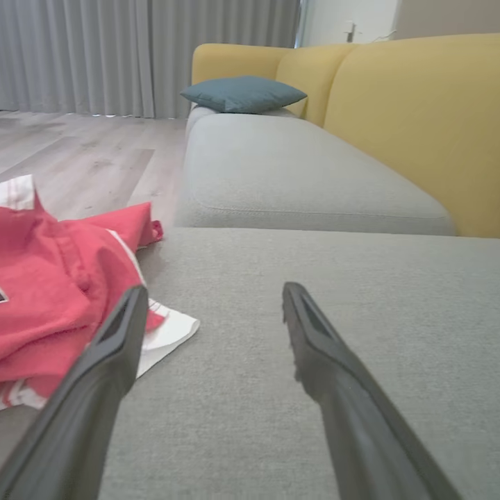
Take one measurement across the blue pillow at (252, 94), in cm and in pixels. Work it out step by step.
True span ~ 64.5 cm
Edges: (180, 94), (305, 94)
Span in the image = 305 - 180 = 125 px
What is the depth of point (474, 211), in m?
0.675
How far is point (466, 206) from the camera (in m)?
0.694
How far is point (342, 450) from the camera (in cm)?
6.6
